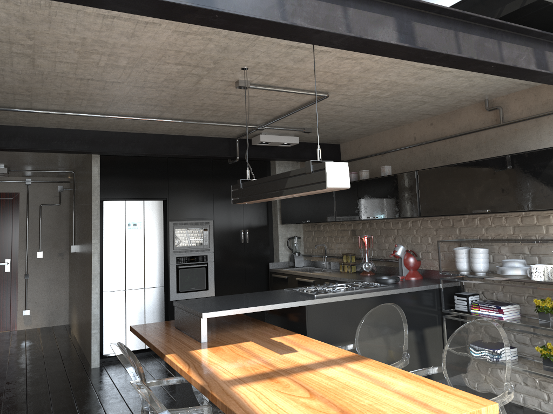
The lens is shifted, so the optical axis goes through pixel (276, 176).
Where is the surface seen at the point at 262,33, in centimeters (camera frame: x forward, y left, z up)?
(194, 6, 58)

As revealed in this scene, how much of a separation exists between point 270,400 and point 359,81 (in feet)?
7.22

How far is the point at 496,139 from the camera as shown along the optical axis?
399cm

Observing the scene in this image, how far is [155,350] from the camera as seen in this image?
3068mm

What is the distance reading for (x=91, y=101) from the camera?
3.62 metres

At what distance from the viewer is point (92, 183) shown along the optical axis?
18.1 feet

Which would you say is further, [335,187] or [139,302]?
[139,302]

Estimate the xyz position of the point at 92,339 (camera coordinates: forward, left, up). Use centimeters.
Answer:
(532, 205, -182)

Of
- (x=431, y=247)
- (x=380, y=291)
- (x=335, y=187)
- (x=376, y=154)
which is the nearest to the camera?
(x=335, y=187)

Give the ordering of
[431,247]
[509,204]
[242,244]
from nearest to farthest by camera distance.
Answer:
1. [509,204]
2. [431,247]
3. [242,244]

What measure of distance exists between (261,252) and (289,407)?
15.2 feet

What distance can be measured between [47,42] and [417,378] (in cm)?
250

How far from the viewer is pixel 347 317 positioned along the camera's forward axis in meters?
3.67

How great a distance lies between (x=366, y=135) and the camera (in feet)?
17.9

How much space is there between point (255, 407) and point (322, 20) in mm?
1639

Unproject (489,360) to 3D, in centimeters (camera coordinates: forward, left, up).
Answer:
(238, -106, -92)

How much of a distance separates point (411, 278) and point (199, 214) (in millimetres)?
2882

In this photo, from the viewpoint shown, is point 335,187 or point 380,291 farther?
point 380,291

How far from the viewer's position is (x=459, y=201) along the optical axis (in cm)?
384

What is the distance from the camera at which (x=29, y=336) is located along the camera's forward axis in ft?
23.4

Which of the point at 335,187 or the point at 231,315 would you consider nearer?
the point at 335,187

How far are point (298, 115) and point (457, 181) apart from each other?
1478 mm

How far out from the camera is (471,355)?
2475mm
